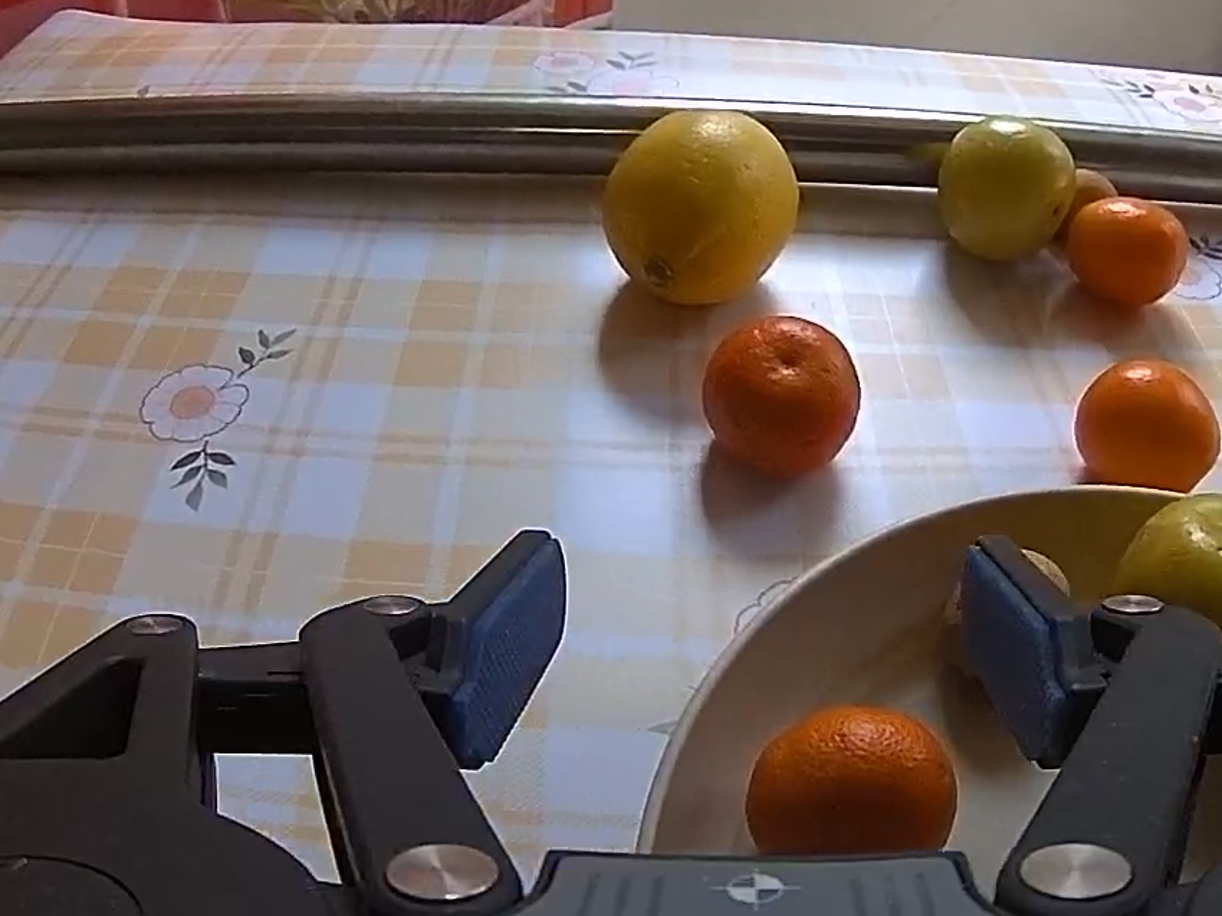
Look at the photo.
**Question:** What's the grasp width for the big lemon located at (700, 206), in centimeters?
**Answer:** 5.3 centimeters

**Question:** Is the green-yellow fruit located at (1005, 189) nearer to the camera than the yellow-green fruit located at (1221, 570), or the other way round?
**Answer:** the yellow-green fruit

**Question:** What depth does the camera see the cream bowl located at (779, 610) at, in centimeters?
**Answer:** 19.9 centimeters

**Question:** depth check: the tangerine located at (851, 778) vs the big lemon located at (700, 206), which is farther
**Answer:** the big lemon

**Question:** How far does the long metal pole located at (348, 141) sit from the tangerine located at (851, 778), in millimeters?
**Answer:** 280 millimeters

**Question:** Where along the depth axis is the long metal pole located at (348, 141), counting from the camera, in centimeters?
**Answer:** 35.2 centimeters

